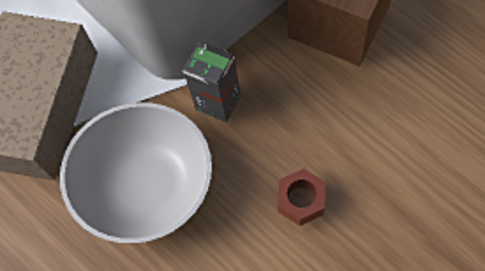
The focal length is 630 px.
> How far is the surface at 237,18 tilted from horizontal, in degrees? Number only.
90
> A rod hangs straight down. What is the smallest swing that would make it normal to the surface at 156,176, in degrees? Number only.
0
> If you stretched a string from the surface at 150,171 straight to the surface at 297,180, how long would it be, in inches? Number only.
4.1
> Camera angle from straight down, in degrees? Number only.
25
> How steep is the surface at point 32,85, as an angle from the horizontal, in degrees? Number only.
0
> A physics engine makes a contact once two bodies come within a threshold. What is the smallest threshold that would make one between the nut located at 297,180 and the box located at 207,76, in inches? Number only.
2.5
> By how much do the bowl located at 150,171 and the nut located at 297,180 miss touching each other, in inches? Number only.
1.8
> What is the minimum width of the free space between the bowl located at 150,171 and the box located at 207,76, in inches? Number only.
0.7
